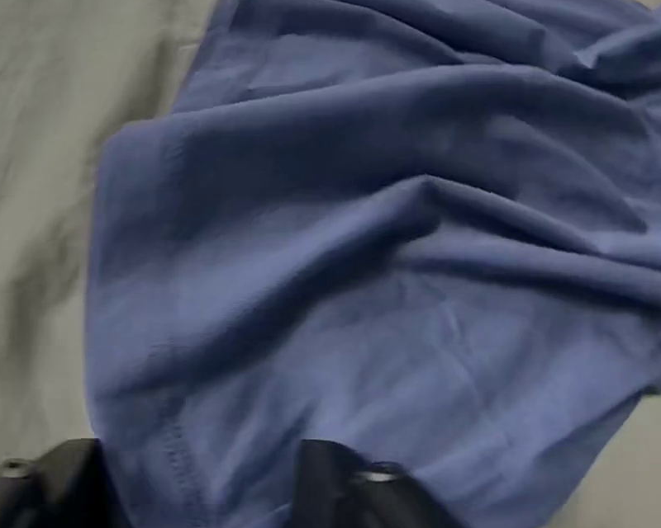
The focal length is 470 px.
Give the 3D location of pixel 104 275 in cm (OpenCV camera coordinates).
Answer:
(-7.2, 0.4, 13.9)

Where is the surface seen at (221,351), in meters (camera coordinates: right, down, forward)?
(-0.033, 0.027, 0.141)

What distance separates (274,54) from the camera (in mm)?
198

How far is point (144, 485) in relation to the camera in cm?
12.2

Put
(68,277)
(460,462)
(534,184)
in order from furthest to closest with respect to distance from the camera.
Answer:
(534,184)
(460,462)
(68,277)

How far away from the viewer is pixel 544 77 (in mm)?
212

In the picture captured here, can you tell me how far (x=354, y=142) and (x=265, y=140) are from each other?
0.035 m

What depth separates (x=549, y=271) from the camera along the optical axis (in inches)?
7.31

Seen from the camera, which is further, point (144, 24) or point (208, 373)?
point (144, 24)

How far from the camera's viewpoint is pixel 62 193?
140 mm

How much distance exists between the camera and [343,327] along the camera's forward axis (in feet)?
0.532

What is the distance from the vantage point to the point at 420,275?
0.583 ft

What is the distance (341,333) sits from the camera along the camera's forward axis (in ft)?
0.527

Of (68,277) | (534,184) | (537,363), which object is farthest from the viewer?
(534,184)

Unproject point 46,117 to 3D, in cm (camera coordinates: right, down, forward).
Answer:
(-10.8, -5.8, 15.3)

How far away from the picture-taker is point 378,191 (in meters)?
0.176

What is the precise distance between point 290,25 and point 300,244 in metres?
0.117

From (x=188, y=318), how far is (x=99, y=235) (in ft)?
0.134

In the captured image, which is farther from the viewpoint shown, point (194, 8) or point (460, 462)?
point (194, 8)

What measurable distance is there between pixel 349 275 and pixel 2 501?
12.6cm

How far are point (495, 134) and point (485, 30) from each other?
0.222 ft

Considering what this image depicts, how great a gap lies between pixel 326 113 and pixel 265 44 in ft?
0.189

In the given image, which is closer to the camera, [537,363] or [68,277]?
[68,277]
